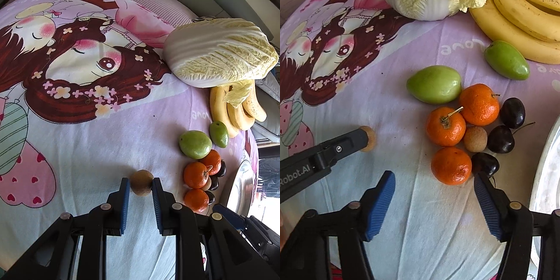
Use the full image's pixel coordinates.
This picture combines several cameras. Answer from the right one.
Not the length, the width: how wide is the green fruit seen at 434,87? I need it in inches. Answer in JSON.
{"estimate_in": 1.5}
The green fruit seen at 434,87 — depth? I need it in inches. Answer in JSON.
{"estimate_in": 5.7}
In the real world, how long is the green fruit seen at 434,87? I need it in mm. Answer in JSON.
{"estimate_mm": 55}
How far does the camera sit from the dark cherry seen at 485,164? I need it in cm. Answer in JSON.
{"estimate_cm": 13.9}
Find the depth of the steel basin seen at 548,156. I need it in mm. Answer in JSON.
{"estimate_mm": 121}
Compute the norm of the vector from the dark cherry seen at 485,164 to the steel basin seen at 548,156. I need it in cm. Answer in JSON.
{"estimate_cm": 6.2}
